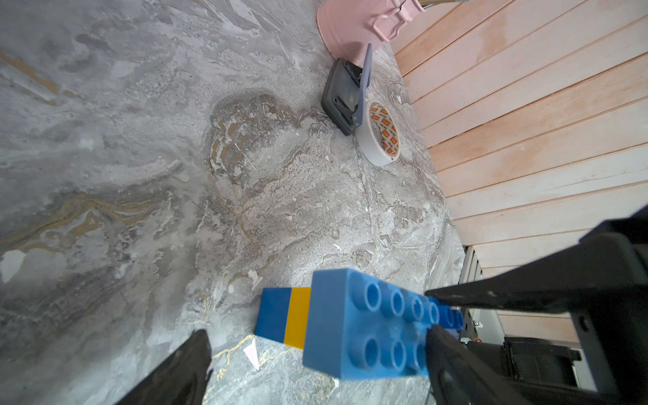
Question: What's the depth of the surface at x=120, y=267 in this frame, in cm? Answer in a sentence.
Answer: It's roughly 12.3 cm from the lens.

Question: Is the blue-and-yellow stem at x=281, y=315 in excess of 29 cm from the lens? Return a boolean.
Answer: false

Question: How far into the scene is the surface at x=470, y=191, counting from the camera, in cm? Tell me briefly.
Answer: Roughly 56.9 cm.

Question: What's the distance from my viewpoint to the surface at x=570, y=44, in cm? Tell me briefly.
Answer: Estimated at 40.1 cm.

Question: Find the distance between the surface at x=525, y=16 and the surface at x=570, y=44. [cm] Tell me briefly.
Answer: Close to 8.9 cm.

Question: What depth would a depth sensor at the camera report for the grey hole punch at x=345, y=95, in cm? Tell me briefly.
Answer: Looks like 29.7 cm.

